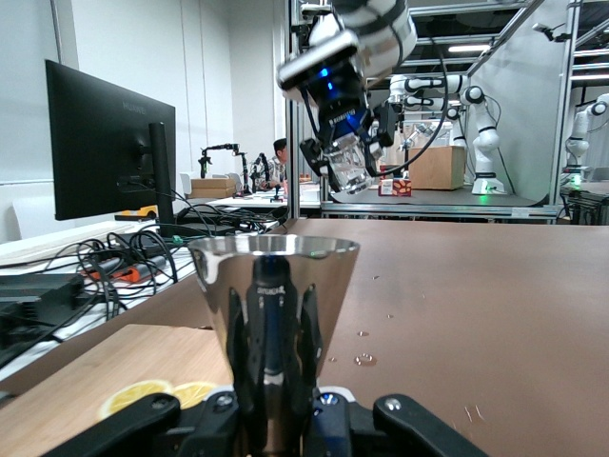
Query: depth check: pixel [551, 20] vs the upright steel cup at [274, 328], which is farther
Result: Pixel [551, 20]
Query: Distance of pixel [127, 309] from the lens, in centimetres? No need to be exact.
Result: 56 cm
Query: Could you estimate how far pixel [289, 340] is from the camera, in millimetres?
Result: 90 mm
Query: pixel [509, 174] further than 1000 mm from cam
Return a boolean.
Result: True
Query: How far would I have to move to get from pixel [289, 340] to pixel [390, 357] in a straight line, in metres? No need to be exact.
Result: 0.36 m
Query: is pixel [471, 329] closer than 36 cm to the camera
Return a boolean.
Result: False
